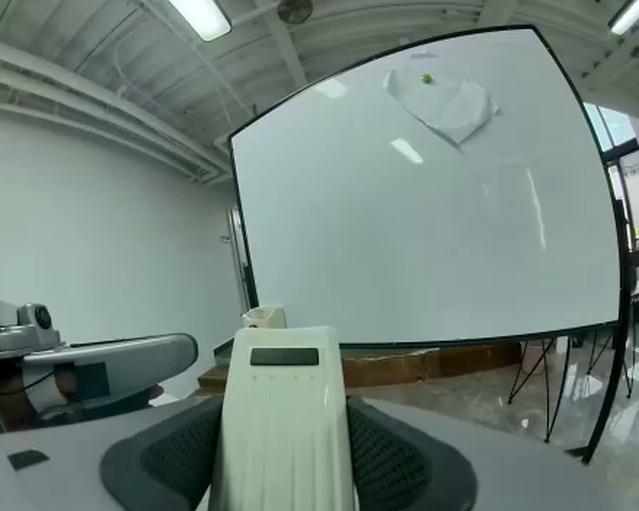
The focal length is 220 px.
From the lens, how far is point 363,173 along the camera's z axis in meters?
0.65

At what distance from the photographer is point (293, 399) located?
7.7 cm

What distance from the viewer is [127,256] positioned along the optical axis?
4.877 feet

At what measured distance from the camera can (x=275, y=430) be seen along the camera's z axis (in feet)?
0.22

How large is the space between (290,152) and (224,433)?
812mm

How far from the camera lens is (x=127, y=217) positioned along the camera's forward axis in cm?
154.8

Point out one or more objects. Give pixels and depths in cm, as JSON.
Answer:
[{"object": "cream eraser", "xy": [281, 460], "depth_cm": 6.0}, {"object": "whiteboard", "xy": [428, 207], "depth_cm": 57.7}]

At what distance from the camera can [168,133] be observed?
162.5 cm

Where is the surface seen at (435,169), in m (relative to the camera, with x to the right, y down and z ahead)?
(0.315, -0.234, 0.566)

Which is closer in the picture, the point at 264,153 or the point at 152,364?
the point at 152,364

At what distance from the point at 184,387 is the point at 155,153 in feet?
7.94

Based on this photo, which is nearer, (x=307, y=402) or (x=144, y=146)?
(x=307, y=402)

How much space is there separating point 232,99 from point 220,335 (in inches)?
106.59

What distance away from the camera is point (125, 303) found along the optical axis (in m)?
1.38

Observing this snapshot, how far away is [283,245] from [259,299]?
9.36 inches

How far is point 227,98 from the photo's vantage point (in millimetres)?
1809

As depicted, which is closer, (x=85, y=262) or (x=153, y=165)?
(x=85, y=262)

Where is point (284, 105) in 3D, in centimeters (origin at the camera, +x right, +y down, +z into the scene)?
(-11.3, -56.4, 75.0)
